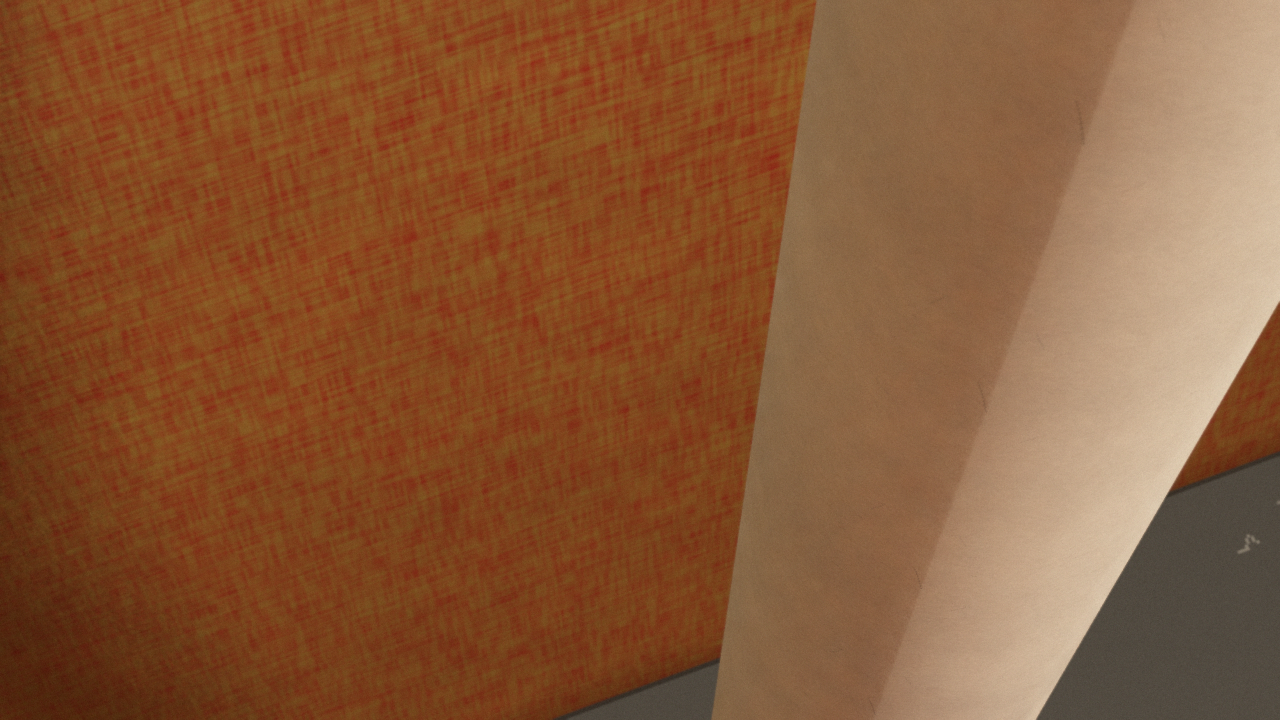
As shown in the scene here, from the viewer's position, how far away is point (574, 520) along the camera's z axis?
1103mm

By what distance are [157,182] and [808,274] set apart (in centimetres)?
54.9

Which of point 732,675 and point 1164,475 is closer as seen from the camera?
point 1164,475

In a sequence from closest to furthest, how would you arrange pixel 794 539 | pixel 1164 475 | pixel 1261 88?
pixel 1261 88
pixel 1164 475
pixel 794 539

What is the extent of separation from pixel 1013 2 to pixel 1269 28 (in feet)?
0.054

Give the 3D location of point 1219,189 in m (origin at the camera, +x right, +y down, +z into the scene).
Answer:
(0.040, -0.012, 0.242)

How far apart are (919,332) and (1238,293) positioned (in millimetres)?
27

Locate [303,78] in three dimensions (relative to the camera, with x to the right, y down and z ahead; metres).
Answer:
(-0.079, -0.066, 0.820)

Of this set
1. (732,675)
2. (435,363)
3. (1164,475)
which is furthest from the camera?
(435,363)

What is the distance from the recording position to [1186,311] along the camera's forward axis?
0.889 feet

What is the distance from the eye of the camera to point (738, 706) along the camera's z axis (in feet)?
1.542

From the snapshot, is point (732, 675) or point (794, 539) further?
point (732, 675)

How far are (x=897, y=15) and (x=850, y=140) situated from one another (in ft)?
0.093

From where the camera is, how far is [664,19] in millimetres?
857

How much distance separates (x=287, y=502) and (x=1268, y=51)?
0.812 m

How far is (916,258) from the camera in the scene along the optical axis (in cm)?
27.1

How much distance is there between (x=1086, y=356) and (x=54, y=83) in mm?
535

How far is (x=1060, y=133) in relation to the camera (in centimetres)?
23.5

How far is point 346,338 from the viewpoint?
37.01 inches

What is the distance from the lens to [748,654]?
0.439 m

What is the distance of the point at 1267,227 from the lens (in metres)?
0.257

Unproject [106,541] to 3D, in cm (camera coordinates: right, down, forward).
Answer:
(-15.2, 5.2, 99.3)
